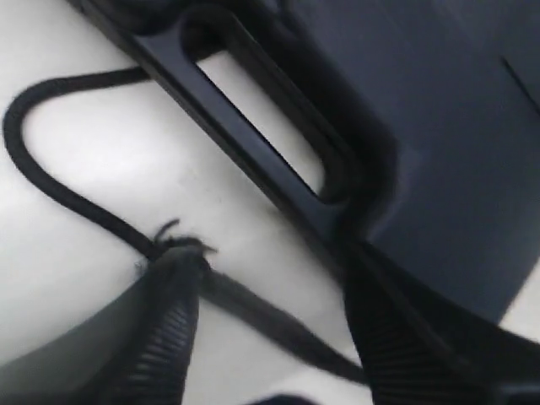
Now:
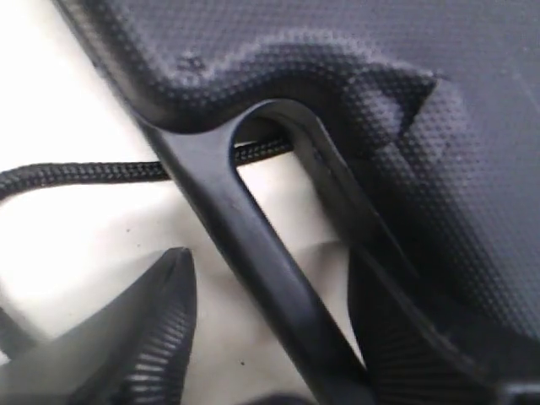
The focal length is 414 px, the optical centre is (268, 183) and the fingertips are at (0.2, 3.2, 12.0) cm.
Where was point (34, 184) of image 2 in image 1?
[52, 93]
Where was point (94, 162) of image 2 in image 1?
[90, 73]
